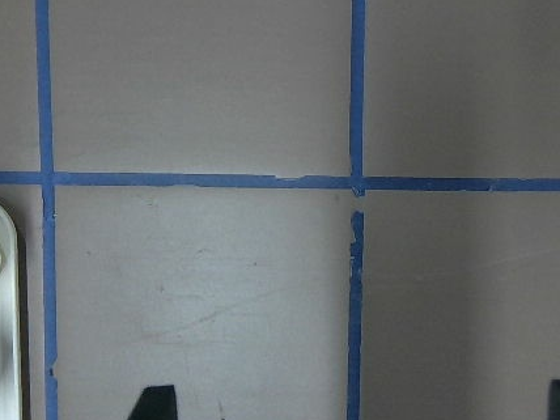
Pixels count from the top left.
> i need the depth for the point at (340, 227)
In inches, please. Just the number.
18.4
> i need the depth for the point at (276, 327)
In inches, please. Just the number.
19.0
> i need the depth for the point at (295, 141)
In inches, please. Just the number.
18.1
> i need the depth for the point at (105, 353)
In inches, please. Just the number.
19.5
